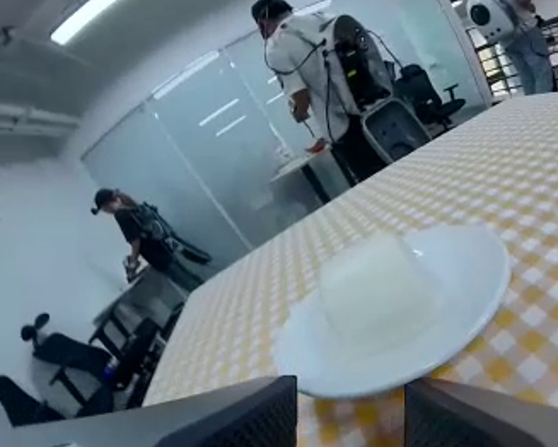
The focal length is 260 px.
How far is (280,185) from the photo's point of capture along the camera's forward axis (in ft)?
10.511

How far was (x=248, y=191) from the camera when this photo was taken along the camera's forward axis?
10.606 feet

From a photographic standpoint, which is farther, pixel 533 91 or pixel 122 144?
pixel 122 144

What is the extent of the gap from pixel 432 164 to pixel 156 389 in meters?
0.477

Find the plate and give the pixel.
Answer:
(471,275)

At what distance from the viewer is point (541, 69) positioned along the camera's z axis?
3.911ft

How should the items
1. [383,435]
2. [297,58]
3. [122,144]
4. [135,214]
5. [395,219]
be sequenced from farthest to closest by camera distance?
[122,144] → [135,214] → [297,58] → [395,219] → [383,435]

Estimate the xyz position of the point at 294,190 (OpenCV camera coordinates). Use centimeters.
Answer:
(18.2, -41.3, 321.6)

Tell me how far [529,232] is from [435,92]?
351.3 centimetres

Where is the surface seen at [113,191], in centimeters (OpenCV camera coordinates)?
(-149.6, -29.3, 227.0)

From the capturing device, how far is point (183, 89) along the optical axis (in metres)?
2.978

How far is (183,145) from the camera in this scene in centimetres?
312.7

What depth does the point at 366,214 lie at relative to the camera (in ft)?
1.080

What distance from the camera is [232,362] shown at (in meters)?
0.225

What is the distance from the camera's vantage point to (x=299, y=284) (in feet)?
0.906

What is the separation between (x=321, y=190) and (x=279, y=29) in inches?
66.26

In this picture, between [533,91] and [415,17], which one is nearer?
[533,91]

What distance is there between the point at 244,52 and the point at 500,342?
3515 mm
